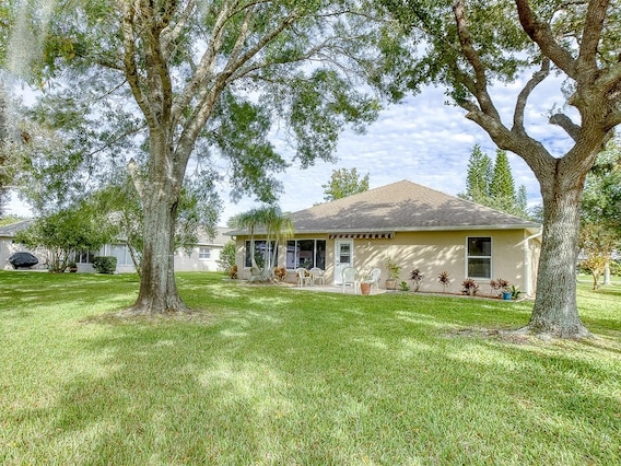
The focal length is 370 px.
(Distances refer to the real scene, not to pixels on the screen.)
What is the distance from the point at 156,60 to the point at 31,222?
79.2 feet

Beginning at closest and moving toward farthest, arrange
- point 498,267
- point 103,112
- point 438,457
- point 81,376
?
point 438,457, point 81,376, point 103,112, point 498,267

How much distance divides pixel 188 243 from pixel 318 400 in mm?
16866

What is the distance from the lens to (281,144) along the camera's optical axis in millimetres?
12334

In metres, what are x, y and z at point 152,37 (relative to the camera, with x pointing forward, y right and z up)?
(6.64, -2.86, 3.54)

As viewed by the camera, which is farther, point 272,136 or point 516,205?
point 516,205

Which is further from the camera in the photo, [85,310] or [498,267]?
[498,267]

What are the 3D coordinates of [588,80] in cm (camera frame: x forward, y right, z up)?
(627, 480, 263)

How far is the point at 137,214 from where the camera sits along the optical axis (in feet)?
53.9

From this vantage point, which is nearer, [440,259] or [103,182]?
[103,182]

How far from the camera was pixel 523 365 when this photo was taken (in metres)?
4.92

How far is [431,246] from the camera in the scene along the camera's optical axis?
14.7m

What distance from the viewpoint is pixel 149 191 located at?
8437mm

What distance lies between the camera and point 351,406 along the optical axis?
136 inches

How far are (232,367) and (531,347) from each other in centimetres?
476

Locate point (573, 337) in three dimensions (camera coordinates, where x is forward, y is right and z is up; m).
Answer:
(6.42, 4.65, -1.84)

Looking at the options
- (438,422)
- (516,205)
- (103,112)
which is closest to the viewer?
(438,422)

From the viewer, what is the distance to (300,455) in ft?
8.57

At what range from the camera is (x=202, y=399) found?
3.55m

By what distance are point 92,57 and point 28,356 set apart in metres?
6.50

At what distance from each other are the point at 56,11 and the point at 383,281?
1346 cm

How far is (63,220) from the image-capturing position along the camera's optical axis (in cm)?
1263

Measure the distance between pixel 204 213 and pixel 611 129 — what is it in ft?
49.9
